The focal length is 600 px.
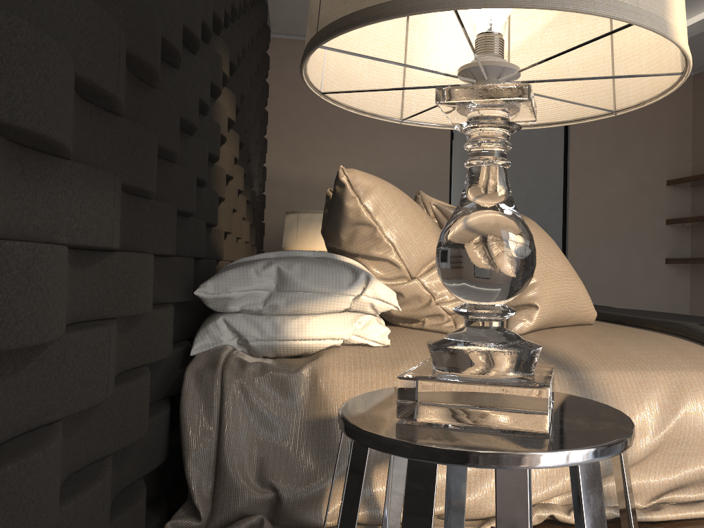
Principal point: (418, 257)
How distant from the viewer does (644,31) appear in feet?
2.67

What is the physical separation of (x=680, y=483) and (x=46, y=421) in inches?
49.2

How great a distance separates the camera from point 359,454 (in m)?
0.66

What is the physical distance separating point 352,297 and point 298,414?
302 millimetres

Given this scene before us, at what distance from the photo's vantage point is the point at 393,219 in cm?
161

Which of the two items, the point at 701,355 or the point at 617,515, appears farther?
the point at 701,355

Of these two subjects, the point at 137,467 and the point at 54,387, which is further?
the point at 137,467

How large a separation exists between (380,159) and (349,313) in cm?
335

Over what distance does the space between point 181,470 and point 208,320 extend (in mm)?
336

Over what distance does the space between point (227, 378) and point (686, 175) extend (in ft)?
15.8

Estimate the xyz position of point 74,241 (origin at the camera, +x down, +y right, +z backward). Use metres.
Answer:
(-0.02, -0.40, -0.71)

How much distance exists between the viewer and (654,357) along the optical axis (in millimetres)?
1491

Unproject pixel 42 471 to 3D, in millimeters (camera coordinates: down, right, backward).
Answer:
(207, -364, -586)

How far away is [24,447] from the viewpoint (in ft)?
1.93

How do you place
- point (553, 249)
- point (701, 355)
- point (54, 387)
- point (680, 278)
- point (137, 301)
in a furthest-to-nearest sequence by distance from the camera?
point (680, 278), point (553, 249), point (701, 355), point (137, 301), point (54, 387)

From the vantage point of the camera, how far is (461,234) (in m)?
0.71

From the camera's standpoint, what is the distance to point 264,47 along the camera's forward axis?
373 cm

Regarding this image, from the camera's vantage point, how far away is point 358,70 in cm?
89

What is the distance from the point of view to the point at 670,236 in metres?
5.07

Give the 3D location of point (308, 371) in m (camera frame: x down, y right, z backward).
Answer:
(0.24, -0.23, -1.26)

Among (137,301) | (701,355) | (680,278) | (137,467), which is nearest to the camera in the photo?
(137,301)

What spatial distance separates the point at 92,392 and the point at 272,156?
392cm

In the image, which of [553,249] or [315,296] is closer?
[315,296]
